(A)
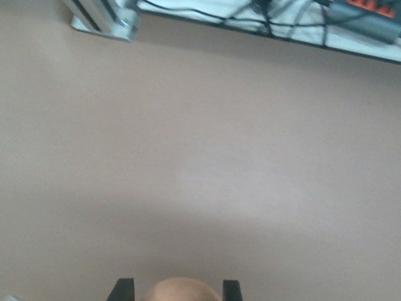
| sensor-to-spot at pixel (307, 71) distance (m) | 0.454 |
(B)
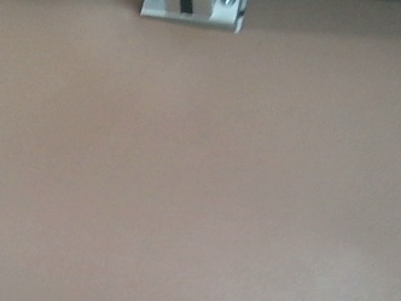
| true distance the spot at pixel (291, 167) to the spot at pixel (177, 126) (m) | 0.090 |
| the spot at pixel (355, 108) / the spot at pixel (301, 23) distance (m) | 0.085 |
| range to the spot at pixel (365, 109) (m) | 0.371 |
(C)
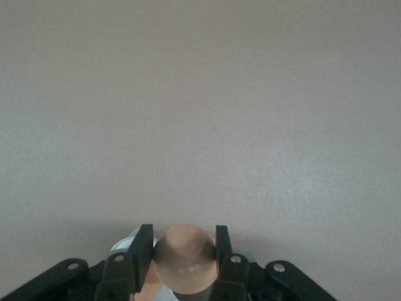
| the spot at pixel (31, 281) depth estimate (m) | 0.101 |
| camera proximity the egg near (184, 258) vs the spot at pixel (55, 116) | egg near (184, 258) |
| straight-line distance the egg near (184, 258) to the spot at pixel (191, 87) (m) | 0.184 |
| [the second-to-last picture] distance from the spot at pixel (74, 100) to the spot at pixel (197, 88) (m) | 0.101 |
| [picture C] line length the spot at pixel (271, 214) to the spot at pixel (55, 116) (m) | 0.259 |
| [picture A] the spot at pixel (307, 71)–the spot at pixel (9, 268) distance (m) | 0.470 |
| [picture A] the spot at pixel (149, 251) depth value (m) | 0.435 |
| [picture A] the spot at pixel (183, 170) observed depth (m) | 0.447 |
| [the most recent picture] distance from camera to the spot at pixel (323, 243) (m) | 0.217 |
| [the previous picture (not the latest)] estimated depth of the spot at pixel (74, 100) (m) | 0.383 |
